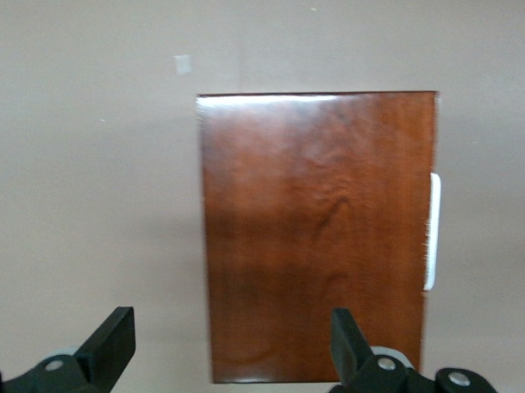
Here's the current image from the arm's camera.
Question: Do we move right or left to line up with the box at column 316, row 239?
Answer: Right.

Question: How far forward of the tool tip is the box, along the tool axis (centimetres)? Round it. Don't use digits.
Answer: Twenty-one centimetres.

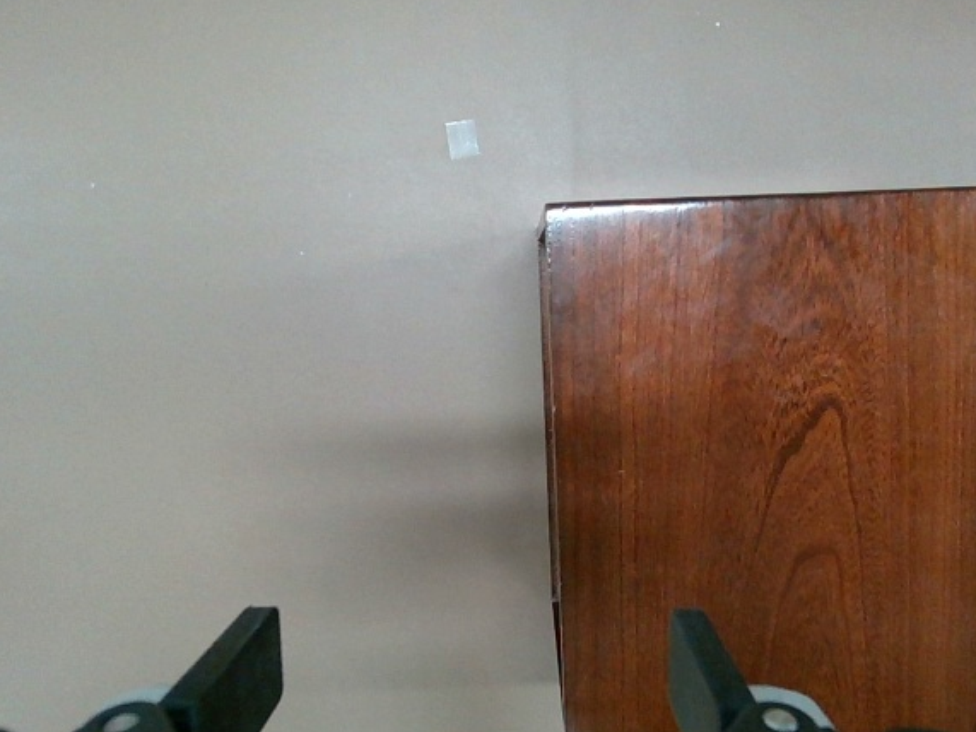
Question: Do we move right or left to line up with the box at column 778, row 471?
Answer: Right.

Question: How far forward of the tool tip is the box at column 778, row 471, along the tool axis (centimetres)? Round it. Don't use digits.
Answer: Twenty-one centimetres.

